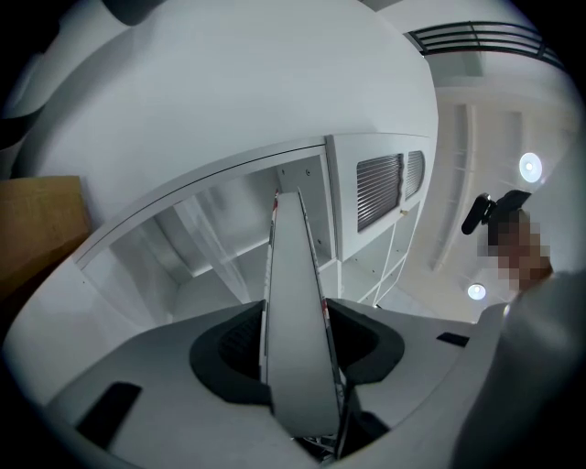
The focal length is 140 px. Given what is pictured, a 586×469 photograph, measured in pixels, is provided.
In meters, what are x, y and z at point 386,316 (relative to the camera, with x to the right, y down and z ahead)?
(0.046, 0.041, 0.055)

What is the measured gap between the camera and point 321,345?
0.062 metres

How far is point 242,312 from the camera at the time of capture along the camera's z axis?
6.8cm

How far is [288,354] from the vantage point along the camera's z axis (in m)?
0.061

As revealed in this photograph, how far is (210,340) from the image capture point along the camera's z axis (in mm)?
44

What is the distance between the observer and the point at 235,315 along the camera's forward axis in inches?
2.53

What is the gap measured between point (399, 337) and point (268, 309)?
7.1 cm

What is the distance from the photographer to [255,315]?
0.071m

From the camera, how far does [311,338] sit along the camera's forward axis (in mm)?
66

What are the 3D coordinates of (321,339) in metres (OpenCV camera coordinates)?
(0.015, 0.059, 0.065)

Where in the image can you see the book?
(295,330)

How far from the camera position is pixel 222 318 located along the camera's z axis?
60 mm
